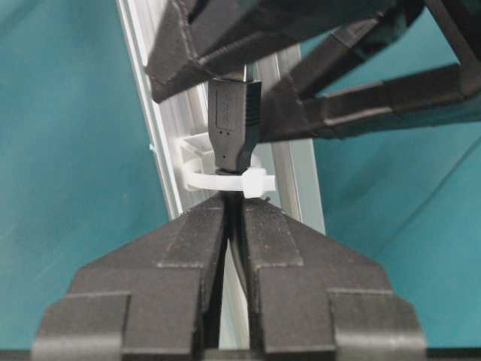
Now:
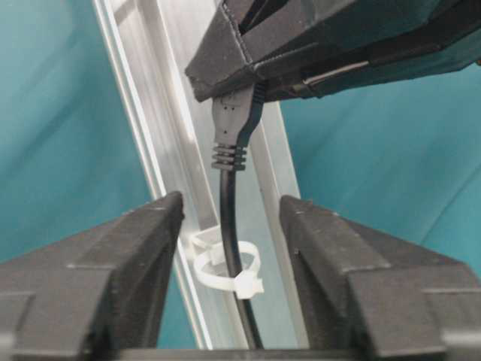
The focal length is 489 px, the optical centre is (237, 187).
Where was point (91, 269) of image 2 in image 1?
on the gripper
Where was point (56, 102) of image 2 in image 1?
out of view
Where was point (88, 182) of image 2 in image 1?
[69, 78]
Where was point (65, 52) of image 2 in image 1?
out of view
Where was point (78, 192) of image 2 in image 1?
[57, 87]
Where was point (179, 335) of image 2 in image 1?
hidden
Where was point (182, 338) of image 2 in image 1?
hidden
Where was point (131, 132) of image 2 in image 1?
[121, 26]
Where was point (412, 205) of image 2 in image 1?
[431, 146]
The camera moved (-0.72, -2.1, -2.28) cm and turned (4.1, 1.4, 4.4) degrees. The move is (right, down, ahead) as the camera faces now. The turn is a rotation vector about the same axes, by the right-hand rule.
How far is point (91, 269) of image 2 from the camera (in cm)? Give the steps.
In image 1: it moves with the camera, so can't triangulate
Estimated depth ~ 8.3 cm
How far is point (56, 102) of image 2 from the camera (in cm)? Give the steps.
In image 1: out of view, so can't triangulate
Estimated depth ~ 20.0 cm
